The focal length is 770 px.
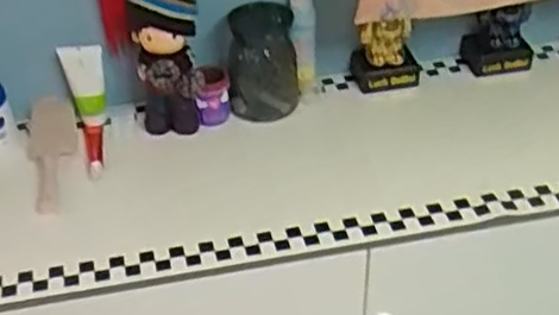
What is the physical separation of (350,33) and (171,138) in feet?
1.146

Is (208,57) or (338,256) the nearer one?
(338,256)

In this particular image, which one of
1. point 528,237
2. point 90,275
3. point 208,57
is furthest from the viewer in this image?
point 208,57

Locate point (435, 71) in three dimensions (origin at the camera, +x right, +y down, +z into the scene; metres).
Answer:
(0.271, -0.148, 1.350)

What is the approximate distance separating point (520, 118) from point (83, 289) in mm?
787

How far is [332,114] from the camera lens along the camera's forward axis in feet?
4.298

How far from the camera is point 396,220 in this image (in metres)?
1.053

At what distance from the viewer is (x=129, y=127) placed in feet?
4.018

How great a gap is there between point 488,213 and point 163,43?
1.714 ft

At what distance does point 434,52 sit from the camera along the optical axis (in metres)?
1.345

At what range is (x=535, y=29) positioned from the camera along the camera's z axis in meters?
1.438

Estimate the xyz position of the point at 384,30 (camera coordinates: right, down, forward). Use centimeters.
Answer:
(16.9, -20.5, 125.4)

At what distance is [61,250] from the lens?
1085 mm

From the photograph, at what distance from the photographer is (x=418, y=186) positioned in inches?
50.87

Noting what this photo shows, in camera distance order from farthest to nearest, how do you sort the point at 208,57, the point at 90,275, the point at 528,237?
the point at 208,57, the point at 528,237, the point at 90,275

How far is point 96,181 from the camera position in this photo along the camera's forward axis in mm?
1127

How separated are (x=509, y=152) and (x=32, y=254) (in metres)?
0.789

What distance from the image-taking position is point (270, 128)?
1266 mm

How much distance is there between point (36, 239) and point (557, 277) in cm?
77.7

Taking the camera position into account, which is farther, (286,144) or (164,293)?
(286,144)

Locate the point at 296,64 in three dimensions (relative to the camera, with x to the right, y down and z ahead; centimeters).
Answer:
(2.7, -14.9, 124.4)

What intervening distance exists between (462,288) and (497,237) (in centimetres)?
10.4

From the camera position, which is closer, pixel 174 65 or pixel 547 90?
pixel 174 65
